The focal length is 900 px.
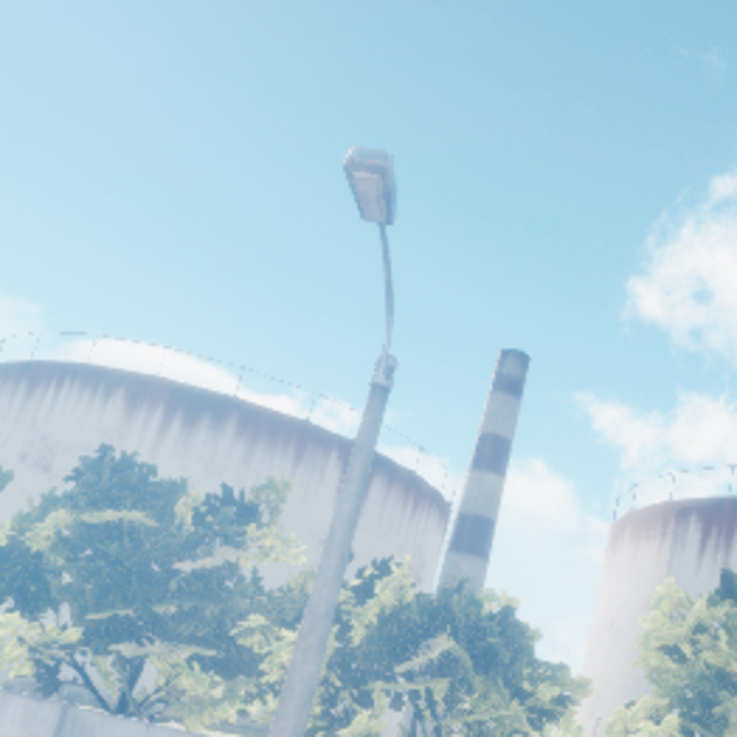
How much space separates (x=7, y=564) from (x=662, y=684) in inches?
525

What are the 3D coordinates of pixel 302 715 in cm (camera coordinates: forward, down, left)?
(1004, 401, 74)

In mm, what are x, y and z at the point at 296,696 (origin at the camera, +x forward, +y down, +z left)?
(10080, 3783, 801)

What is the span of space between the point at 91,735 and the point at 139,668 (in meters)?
3.51

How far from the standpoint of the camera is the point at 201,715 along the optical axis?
59.4 ft

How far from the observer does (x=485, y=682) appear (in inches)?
680

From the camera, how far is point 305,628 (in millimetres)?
10405

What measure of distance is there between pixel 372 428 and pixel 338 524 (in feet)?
4.18

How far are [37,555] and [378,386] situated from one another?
36.4 ft

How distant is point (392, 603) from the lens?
62.3 ft

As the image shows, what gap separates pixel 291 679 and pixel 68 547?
9382 millimetres

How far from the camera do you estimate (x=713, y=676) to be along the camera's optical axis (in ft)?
54.5

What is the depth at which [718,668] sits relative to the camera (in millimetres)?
15591

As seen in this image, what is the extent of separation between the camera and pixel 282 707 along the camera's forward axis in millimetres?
10066

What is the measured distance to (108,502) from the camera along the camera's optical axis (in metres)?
17.7

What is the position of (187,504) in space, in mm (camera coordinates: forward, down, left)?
(21998, 3419, 4088)

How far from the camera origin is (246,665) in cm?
1698
